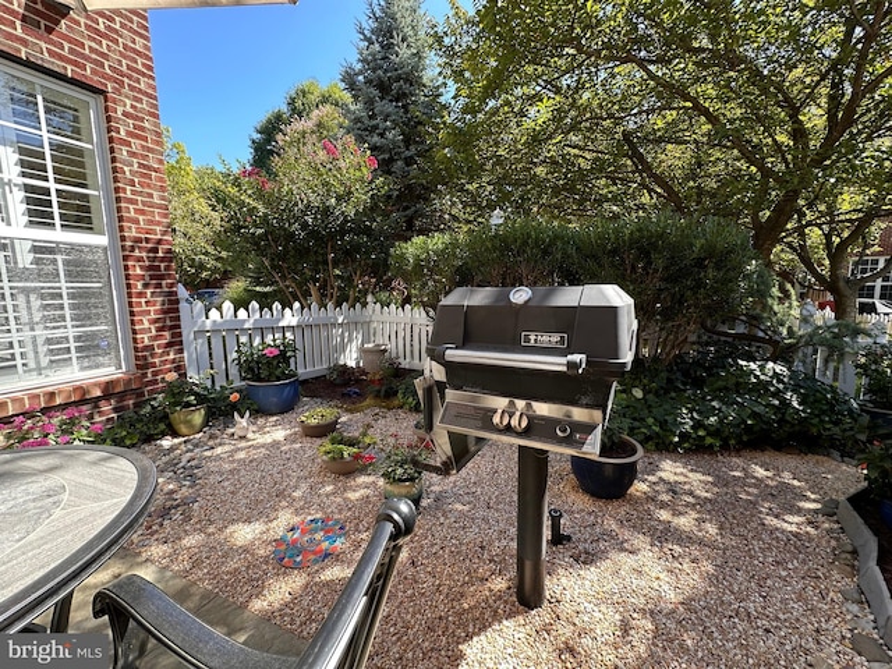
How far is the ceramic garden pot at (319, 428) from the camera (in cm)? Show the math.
Edges: (300, 426), (338, 422)
Real size ≈ 36.4 cm
Size in the image = sqrt((338 - 300)^2 + (426 - 422)^2) = 38 px
Focal length ≈ 390 px
Distance from the camera = focal length * real size / size in the image = 390 * 36.4 / 38 = 373.6 cm
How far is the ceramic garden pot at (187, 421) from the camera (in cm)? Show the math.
Edges: (168, 419), (206, 419)
Real size ≈ 34.9 cm
Size in the image = 206 - 168 = 38 px
Distance from the camera = focal length * real size / size in the image = 390 * 34.9 / 38 = 358.2 cm
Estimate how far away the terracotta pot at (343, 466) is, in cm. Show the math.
Edges: (322, 463), (360, 463)
Real size ≈ 28.3 cm
Size in the image = 360 - 322 = 38 px
Distance from the camera = focal length * real size / size in the image = 390 * 28.3 / 38 = 290.4 cm
